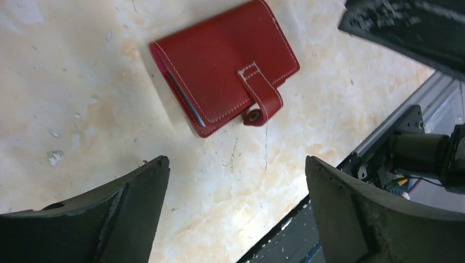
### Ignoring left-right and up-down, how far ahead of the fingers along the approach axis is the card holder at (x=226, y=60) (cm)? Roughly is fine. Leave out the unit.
7

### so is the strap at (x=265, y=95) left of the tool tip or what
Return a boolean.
False

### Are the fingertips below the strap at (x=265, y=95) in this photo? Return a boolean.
True

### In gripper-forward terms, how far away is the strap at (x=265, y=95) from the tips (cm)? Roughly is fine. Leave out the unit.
6

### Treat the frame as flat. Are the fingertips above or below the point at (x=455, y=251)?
Above

